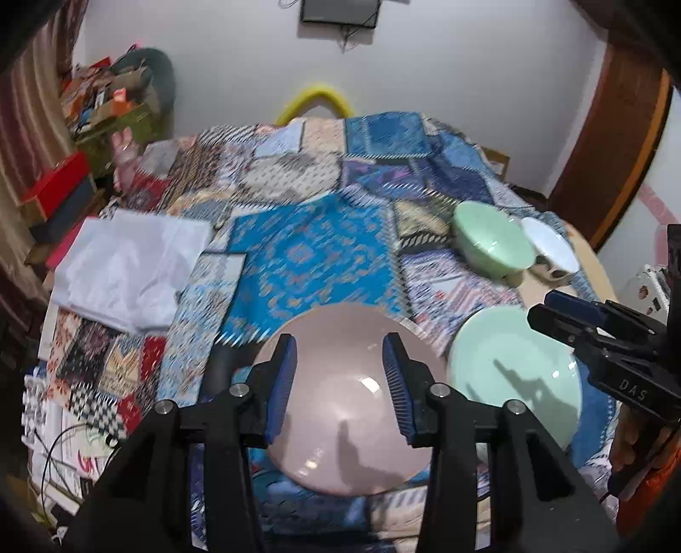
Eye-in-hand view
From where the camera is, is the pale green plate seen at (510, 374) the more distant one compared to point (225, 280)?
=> no
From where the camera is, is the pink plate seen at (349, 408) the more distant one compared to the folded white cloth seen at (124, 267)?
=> no
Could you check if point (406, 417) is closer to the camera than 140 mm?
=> yes
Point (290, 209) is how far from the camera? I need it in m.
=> 0.375 m
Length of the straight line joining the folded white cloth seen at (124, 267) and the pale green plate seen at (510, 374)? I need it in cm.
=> 70.6 cm
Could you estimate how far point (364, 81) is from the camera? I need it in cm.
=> 120.9 cm
